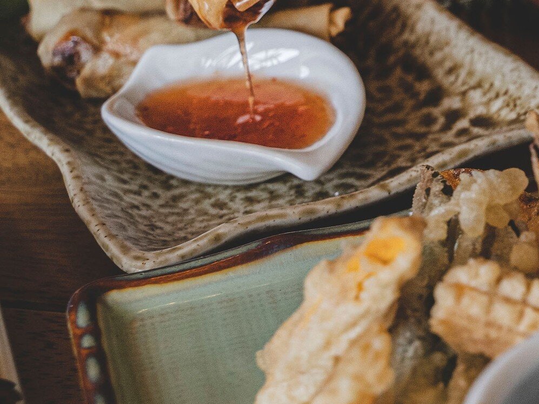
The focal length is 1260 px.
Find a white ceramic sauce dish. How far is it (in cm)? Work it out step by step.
Position in the image: (229, 63)
Edge pixels: (102, 119), (364, 93)
Size in the image = sqrt((364 - 102)**2 + (119 - 93)**2) = 263 px
Actual size ~ 9.0 cm
Distance = focal length * actual size / size in the image = 1260 * 9.0 / 263 = 43.1 cm
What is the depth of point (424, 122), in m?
0.445
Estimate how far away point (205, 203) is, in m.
0.412
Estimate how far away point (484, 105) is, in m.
0.438
